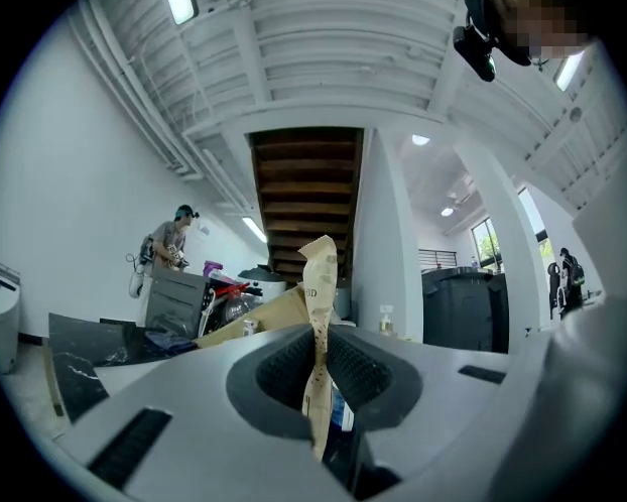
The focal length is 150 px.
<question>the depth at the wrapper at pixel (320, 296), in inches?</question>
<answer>4.2 inches</answer>
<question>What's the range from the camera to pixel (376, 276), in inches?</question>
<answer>46.0 inches</answer>
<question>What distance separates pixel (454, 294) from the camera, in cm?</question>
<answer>64.1 centimetres</answer>
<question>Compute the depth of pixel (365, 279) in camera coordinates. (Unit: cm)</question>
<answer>157.0 centimetres</answer>
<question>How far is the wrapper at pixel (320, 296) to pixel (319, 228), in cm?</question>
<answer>200.2 centimetres</answer>
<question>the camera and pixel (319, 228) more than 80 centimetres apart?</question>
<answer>yes</answer>
